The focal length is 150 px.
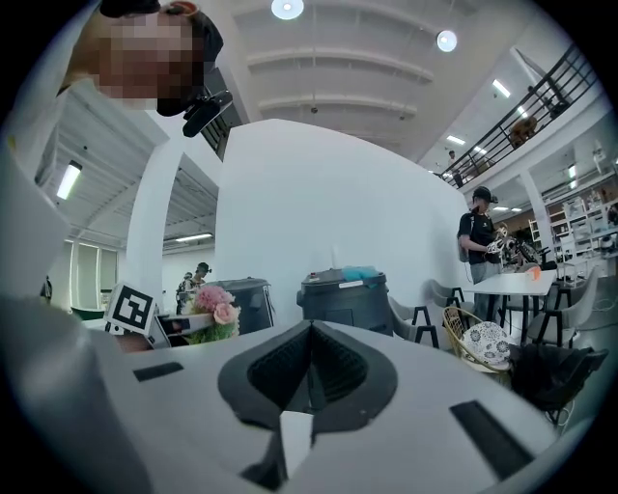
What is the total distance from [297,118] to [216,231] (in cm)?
471.3

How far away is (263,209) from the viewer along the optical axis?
65.05 inches

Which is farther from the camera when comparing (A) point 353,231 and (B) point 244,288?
(A) point 353,231

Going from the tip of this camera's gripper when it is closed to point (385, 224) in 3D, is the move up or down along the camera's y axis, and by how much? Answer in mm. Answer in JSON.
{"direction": "up", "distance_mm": 343}

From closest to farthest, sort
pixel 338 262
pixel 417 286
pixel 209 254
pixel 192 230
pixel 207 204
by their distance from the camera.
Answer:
pixel 338 262 → pixel 417 286 → pixel 207 204 → pixel 192 230 → pixel 209 254

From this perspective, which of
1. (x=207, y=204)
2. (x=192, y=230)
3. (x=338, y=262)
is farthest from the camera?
(x=192, y=230)

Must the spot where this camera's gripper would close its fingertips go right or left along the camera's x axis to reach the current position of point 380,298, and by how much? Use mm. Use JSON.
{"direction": "right", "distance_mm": 418}

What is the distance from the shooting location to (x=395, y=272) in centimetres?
155.7

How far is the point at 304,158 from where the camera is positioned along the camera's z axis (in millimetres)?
1787

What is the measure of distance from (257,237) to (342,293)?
1.19 metres

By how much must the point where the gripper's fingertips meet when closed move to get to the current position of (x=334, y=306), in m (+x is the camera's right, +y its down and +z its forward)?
(0.136, 0.270, 0.667)

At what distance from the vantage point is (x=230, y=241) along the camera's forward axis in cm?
159.1

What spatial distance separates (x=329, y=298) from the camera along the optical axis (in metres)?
0.78

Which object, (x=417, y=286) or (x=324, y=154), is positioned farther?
(x=324, y=154)

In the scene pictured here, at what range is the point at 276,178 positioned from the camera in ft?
5.67

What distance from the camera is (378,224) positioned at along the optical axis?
1647mm

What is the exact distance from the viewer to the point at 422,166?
4.75 m

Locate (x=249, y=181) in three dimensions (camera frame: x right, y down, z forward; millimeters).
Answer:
(-802, -864, 1722)

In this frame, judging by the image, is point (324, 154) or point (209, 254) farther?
point (209, 254)

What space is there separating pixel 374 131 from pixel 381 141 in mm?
643

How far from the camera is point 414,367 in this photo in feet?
0.17

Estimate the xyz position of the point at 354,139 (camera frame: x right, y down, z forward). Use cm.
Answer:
(66.9, -167.8, 189.8)

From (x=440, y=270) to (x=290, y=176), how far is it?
2347 mm

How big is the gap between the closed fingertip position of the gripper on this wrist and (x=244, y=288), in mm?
885

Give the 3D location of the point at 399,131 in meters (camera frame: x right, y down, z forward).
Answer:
(3.350, -4.452, 4.191)

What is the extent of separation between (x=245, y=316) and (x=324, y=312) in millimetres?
486

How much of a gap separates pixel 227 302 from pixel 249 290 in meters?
0.69
